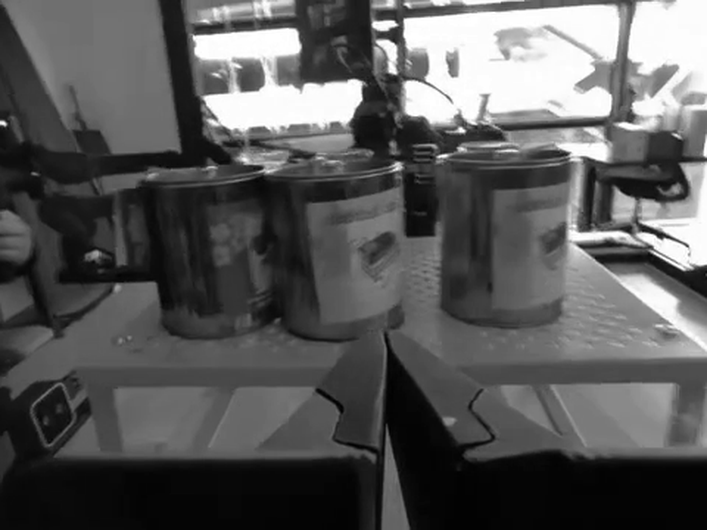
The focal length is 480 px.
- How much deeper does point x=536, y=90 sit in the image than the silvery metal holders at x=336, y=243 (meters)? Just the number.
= 3.24
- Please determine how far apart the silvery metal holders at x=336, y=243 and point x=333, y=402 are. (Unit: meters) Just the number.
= 0.18
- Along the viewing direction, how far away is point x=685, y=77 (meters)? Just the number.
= 3.38
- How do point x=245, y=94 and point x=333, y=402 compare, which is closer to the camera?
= point x=333, y=402
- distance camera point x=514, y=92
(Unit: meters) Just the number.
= 3.51
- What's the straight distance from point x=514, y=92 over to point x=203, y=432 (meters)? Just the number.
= 3.63
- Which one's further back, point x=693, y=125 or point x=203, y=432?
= point x=693, y=125
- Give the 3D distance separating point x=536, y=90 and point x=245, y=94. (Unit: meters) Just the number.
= 2.11
